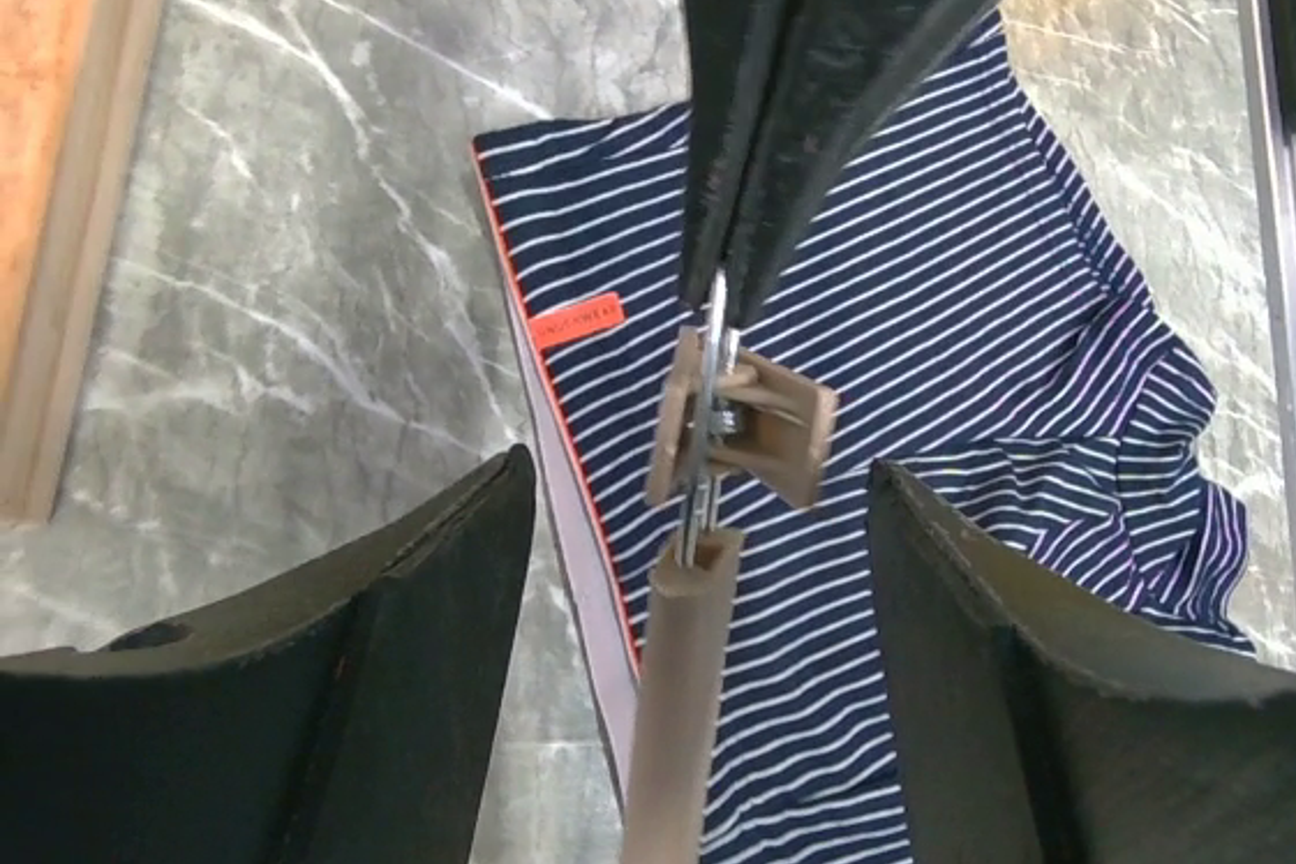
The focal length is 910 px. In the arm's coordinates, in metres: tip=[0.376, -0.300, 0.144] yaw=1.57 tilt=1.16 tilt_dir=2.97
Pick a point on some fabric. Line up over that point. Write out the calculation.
Fabric: pixel (962, 294)
Spot straight below the gripper: (696, 479)
Gap right in the picture: about 0.144 m
Gap up in the picture: about 0.093 m
Picture right, in the arm's axes = (cos(yaw), sin(yaw)) = (cos(1.57), sin(1.57)) = (0.001, 1.000)
Picture up, in the arm's axes = (-sin(yaw), cos(yaw)) = (-1.000, 0.001)
Move = gap right * picture right + gap up * picture up = 0.144 * (0.001, 1.000) + 0.093 * (-1.000, 0.001) = (-0.093, 0.144) m
New position = tip + move = (0.376, -0.300) + (-0.093, 0.144) = (0.283, -0.156) m
Distance to move = sqrt((-0.093)^2 + 0.144^2) = 0.171 m
Lined up before moving (within 0.02 m)? 0.171 >= 0.02, so no
